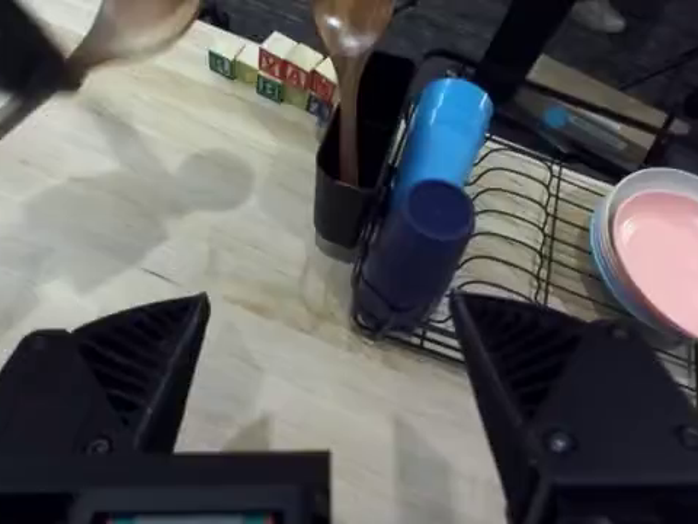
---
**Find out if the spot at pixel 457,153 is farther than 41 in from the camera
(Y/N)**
N

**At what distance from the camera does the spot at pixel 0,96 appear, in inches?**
20

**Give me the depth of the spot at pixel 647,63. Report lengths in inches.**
85

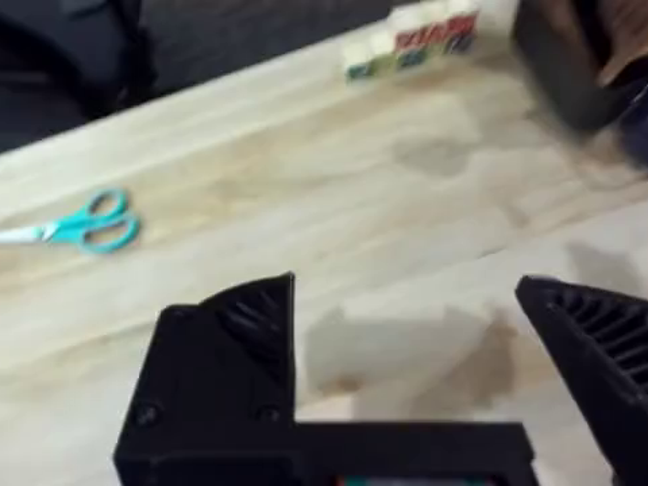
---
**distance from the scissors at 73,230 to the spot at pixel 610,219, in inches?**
23

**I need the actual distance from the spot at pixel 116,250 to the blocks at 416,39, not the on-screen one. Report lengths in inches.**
16

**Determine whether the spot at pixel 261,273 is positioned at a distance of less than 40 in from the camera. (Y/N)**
Y

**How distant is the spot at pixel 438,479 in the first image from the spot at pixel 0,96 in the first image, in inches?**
22

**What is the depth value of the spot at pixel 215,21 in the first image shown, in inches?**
68

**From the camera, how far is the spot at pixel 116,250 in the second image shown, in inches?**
22

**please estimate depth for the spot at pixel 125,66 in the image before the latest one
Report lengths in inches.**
22

